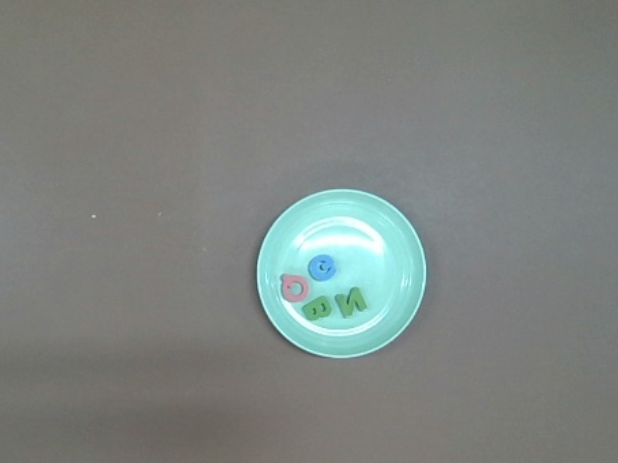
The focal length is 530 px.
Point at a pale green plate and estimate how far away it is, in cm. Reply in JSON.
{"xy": [340, 259], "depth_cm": 63.6}
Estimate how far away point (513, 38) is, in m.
0.613
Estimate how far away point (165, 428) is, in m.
0.666
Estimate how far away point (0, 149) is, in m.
0.649
